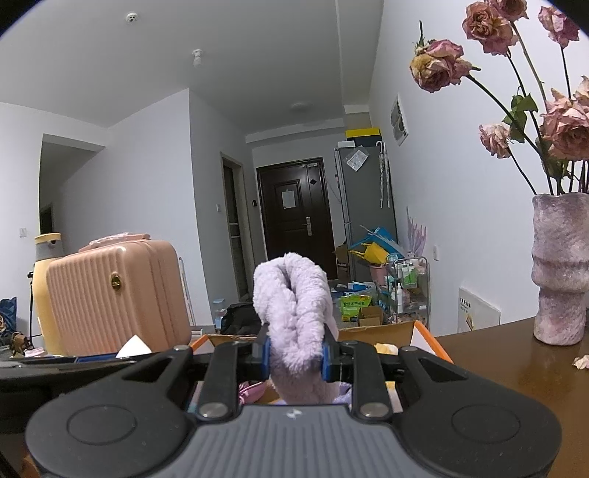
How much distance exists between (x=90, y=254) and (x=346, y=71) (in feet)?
9.858

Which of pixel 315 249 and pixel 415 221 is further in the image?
pixel 315 249

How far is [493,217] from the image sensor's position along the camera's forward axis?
0.831m

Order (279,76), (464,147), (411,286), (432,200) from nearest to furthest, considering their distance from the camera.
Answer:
(464,147) < (432,200) < (411,286) < (279,76)

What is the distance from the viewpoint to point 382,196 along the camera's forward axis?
2.775 m

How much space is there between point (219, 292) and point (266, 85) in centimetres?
255.2

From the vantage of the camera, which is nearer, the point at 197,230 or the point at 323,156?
the point at 197,230

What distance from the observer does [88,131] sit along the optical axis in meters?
2.383

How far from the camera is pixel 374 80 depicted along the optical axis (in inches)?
93.44

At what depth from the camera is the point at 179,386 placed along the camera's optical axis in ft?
0.236

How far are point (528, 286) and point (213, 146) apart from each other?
3.431 metres

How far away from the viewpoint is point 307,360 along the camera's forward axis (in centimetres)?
10.7

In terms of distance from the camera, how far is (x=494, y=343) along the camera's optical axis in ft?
1.189

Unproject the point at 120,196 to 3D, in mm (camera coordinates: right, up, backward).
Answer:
(-2096, 823, -2725)

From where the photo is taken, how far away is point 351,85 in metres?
2.687

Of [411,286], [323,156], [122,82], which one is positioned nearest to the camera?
[411,286]

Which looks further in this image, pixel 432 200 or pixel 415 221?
pixel 415 221

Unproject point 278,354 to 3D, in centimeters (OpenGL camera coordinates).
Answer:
(-0.7, -3.8, -11.4)

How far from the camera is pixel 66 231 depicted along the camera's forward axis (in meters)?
2.956

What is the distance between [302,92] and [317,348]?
12.314 feet

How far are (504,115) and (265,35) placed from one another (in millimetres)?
2197

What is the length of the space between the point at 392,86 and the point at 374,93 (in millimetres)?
893

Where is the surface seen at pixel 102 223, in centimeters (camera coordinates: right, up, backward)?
(-243.9, 54.0, -281.5)
